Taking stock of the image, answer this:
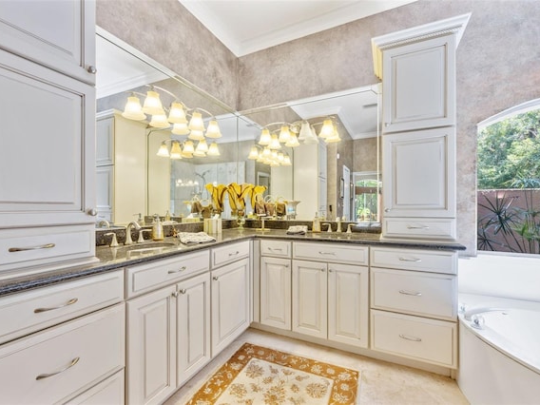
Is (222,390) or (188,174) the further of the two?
(188,174)

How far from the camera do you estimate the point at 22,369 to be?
2.91 feet

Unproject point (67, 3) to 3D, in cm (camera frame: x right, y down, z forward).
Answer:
(-91, -90, 112)

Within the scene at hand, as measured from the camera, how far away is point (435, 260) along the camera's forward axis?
1.76m

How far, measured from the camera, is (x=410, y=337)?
181 cm

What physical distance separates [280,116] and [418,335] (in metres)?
2.45

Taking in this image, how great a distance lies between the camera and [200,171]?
260cm

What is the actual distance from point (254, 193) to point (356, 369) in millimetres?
1920

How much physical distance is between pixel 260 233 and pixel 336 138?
1.25 m

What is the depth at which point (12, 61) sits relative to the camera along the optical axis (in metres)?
0.96

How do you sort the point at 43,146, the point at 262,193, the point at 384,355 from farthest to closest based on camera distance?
the point at 262,193
the point at 384,355
the point at 43,146

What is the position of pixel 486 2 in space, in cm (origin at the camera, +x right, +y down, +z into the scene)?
(185, -172, 215)

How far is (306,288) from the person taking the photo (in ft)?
7.04

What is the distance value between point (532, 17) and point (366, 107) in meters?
1.36

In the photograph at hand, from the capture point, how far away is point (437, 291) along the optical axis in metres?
1.75

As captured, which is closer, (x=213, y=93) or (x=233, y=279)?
(x=233, y=279)

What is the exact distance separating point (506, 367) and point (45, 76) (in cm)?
258

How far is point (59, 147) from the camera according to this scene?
110 centimetres

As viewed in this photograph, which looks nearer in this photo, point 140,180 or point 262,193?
point 140,180

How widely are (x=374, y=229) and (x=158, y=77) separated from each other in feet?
7.78

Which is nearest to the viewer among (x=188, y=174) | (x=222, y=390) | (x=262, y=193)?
(x=222, y=390)

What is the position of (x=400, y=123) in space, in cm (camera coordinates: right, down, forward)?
(101, -62, 194)

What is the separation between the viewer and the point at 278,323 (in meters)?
2.25
